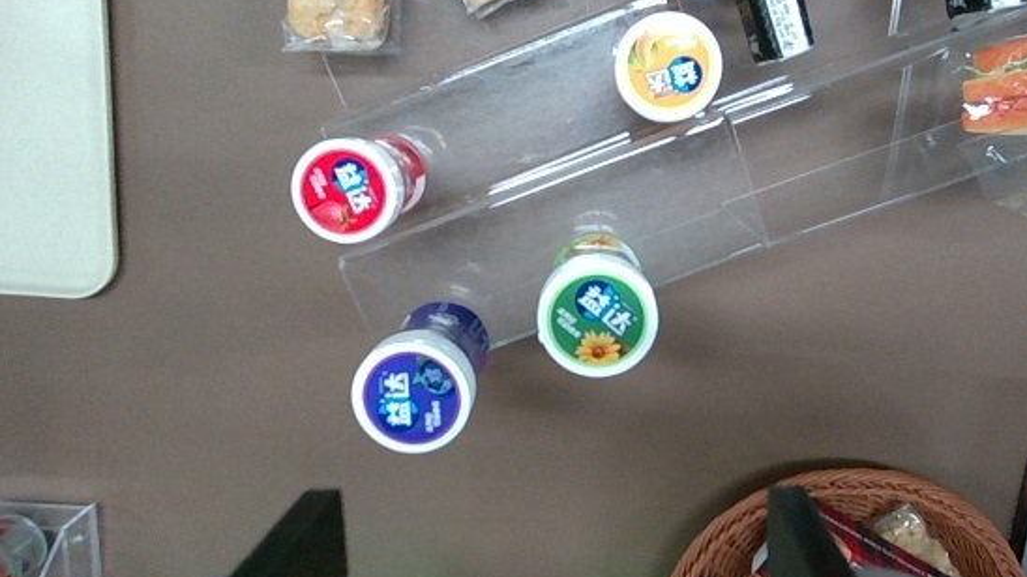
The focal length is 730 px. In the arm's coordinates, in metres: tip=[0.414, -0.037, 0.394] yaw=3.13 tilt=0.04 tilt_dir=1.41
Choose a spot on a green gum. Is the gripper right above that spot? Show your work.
Green gum: pixel (600, 317)
Where the gripper would land: (590, 302)
Gap right in the image ≈ 0.004 m
Gap up in the image ≈ -0.007 m
Image right, in the arm's axes = (cos(yaw), sin(yaw)) = (cos(3.13), sin(3.13)) = (-1.000, 0.012)
Image up, in the arm's axes = (-sin(yaw), cos(yaw)) = (-0.012, -1.000)
Move = gap right * image right + gap up * image up = 0.004 * (-1.000, 0.012) + (-0.007) * (-0.012, -1.000) = (-0.004, 0.007) m
Goal = tip + move = (0.414, -0.037) + (-0.004, 0.007) = (0.410, -0.030) m
Length of the move = sqrt((-0.004)^2 + 0.007^2) = 0.008 m
Lined up (within 0.02 m)? 0.008 < 0.02, so yes
